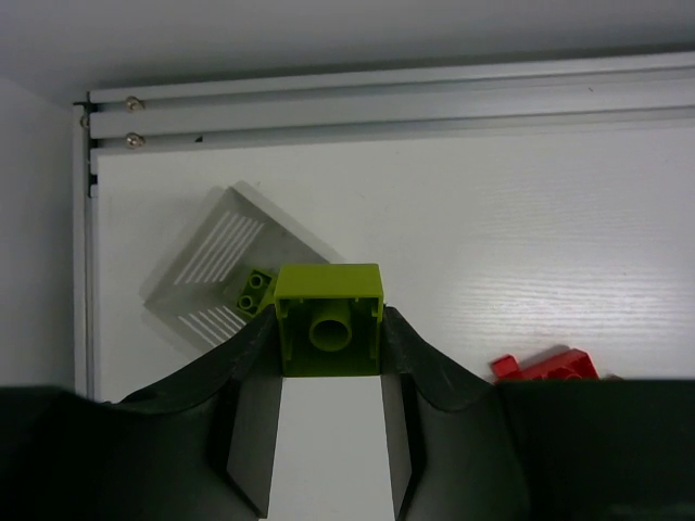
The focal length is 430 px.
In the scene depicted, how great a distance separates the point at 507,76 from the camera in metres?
0.320

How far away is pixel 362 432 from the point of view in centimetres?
30.5

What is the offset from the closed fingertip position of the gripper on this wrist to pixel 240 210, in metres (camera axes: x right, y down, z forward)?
(-0.057, -0.048, 0.094)

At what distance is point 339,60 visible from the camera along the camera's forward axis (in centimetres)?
33.7

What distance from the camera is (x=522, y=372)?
29.3 centimetres

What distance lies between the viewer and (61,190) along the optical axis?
0.421 m

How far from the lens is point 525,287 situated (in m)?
0.299

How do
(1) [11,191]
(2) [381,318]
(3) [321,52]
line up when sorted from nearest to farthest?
(2) [381,318]
(3) [321,52]
(1) [11,191]

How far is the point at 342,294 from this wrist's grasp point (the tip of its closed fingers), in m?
0.023

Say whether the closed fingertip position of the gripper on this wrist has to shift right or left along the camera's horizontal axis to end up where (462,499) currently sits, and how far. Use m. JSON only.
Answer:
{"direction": "right", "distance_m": 0.021}

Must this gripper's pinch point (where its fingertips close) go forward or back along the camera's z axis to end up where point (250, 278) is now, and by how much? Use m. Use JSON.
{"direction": "forward", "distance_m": 0.111}

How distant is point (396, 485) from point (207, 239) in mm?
170

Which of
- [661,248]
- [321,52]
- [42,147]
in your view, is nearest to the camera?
[661,248]

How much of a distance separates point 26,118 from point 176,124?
16.2cm

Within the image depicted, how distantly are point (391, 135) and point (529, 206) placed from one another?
113 millimetres

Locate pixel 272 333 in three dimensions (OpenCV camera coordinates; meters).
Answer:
(-0.022, 0.020, 0.118)

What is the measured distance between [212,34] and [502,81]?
217 millimetres

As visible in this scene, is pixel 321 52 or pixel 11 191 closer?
pixel 321 52

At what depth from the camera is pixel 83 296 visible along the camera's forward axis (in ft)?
1.170

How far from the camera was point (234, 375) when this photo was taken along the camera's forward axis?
0.085m

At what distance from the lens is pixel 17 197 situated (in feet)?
1.224

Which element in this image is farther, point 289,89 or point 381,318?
point 289,89

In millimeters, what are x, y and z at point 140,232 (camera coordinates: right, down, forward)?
(-161, -22, 324)

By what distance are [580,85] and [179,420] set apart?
36.0cm

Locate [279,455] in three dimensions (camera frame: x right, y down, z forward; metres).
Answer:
(-0.053, 0.142, 0.310)

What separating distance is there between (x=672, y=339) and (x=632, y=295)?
4.0cm

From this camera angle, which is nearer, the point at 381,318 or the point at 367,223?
the point at 381,318
